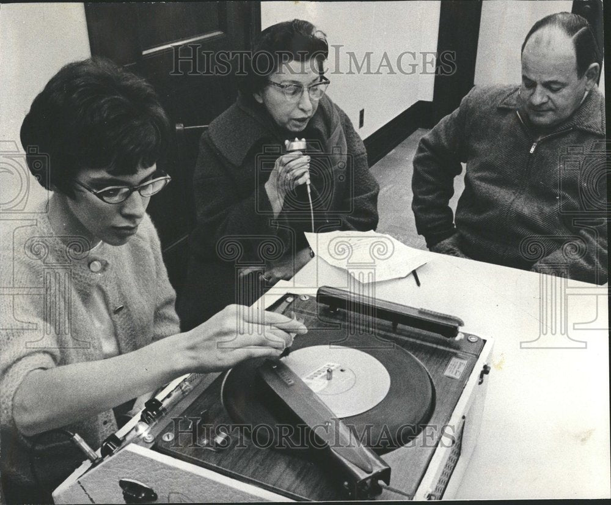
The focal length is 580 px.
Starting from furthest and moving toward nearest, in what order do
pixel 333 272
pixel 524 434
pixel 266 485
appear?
pixel 333 272, pixel 524 434, pixel 266 485

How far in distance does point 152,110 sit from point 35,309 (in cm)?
39

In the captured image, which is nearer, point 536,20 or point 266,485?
point 266,485

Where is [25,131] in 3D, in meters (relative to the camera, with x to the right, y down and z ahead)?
(-0.46, -0.20, 0.95)

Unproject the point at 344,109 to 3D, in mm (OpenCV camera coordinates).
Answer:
(73, -269, 1099)

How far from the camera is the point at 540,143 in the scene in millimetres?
1098

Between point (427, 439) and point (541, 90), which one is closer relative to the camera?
point (427, 439)

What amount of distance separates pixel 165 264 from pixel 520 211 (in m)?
0.68

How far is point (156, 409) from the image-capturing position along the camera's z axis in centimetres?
87

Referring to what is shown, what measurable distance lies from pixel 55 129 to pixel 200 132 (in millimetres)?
242

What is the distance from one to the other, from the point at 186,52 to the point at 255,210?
302mm

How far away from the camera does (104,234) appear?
99 centimetres

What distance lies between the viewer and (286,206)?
113 centimetres

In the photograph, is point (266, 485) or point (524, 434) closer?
point (266, 485)

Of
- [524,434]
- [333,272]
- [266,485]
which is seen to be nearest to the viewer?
[266,485]

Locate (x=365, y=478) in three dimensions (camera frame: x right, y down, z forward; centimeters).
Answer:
(7, 28, 73)

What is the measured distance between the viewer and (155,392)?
3.25 feet

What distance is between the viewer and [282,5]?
104 cm

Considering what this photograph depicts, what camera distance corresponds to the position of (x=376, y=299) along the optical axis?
107cm

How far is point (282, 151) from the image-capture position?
3.60ft

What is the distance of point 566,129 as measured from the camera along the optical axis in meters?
1.08

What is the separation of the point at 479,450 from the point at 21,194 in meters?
0.89

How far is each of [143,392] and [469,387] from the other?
1.75ft
